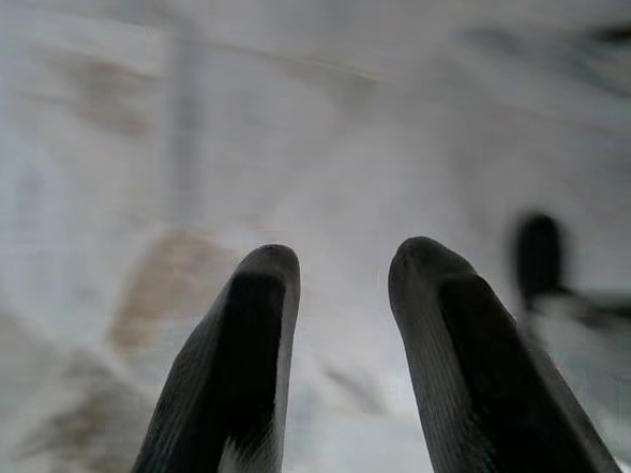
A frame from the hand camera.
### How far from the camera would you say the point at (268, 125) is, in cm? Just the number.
80.3

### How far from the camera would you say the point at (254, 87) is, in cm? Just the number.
80.6

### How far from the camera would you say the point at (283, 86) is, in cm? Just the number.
80.5

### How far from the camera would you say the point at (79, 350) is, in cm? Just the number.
89.2

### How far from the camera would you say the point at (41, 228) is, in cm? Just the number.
90.5

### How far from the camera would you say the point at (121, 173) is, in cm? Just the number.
84.4

